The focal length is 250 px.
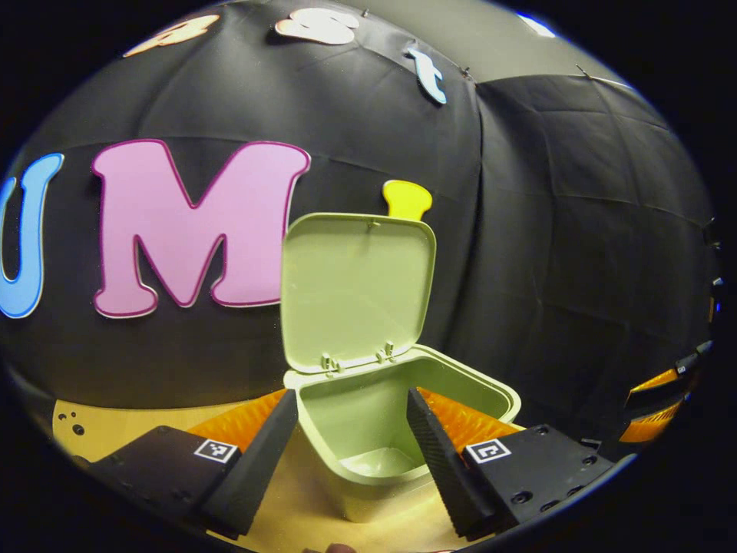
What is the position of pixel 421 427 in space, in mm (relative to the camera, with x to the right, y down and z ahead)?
(30, 89, 104)

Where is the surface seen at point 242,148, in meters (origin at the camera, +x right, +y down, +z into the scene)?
(-0.181, -0.218, 0.283)

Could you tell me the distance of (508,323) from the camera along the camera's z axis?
0.69m

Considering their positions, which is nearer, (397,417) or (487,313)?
(397,417)

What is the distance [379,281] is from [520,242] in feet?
2.12

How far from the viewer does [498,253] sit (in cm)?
72.2

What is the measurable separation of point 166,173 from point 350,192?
30.8cm

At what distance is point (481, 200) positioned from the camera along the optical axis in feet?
2.39

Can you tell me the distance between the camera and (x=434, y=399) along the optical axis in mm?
124

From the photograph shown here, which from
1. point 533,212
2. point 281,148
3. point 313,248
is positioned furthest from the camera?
point 533,212

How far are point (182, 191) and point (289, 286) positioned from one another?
230 mm

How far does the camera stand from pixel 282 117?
29.8cm

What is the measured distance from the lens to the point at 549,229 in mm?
618

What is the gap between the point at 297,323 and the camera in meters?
0.23

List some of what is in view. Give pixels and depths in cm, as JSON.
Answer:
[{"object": "bin", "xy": [393, 418], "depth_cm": 34.7}]

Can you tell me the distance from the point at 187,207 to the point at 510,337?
89.2 centimetres

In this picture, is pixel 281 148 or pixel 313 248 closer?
pixel 313 248

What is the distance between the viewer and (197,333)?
31.7cm
